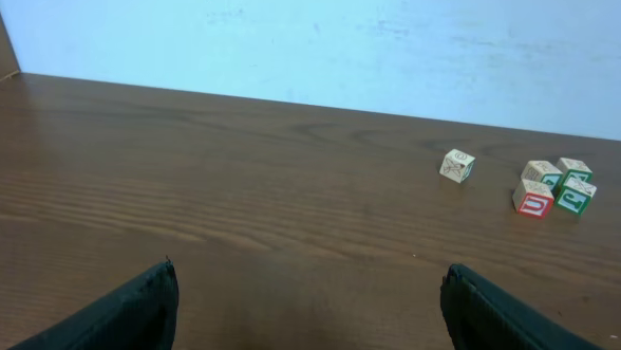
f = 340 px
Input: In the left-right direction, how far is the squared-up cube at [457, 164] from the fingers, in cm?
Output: The left/right gap between the gripper fingers and the squared-up cube at [457, 164] measures 18.7 cm to the right.
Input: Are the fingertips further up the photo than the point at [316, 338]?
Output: Yes.
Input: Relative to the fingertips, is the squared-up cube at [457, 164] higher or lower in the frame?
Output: In the frame, the squared-up cube at [457, 164] appears higher than the fingertips.
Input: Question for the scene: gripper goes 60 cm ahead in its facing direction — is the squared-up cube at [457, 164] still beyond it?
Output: no
